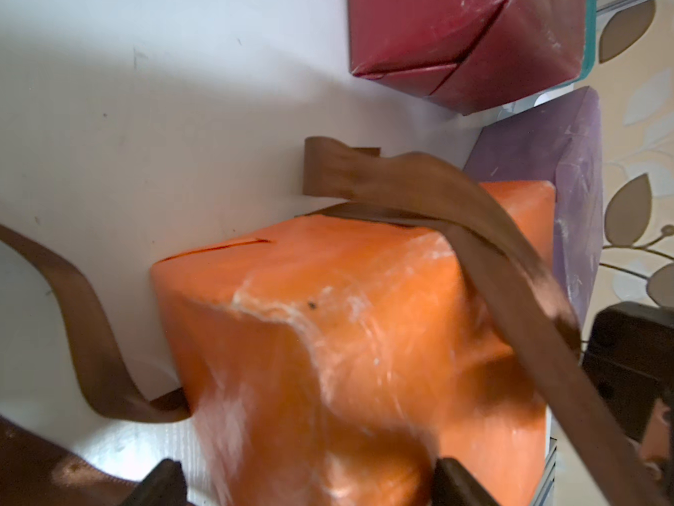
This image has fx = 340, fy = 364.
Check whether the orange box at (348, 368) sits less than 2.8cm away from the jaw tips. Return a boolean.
False
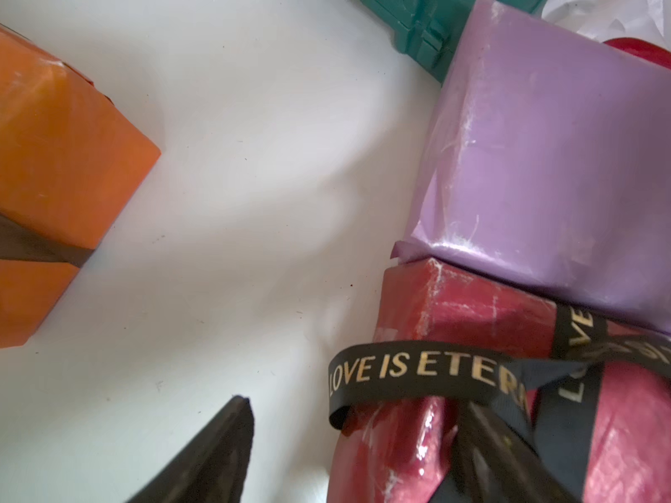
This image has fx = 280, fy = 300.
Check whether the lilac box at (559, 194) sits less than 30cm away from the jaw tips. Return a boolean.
True
